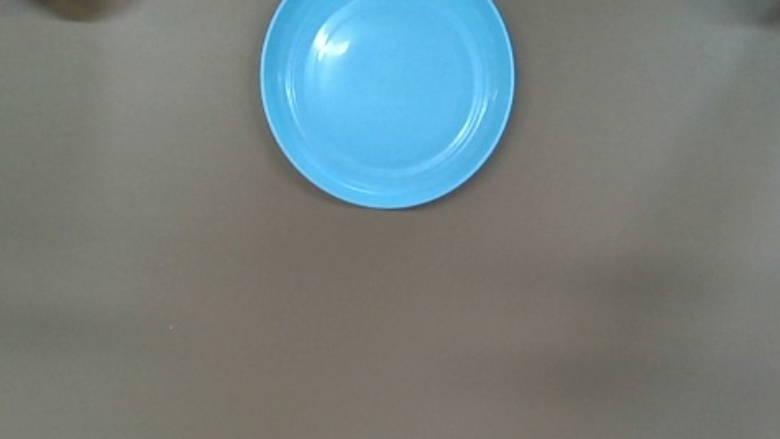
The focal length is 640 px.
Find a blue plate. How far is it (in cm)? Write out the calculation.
Pixel: (388, 68)
Edges: (261, 76), (513, 76)
Apparent span = 513 - 261 = 252 px
Actual span ≈ 20.0 cm
Depth = focal length * actual span / apparent span = 640 * 20.0 / 252 = 50.8 cm
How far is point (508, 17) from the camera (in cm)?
50.8
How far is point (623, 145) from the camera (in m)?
0.531
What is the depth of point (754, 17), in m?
0.506
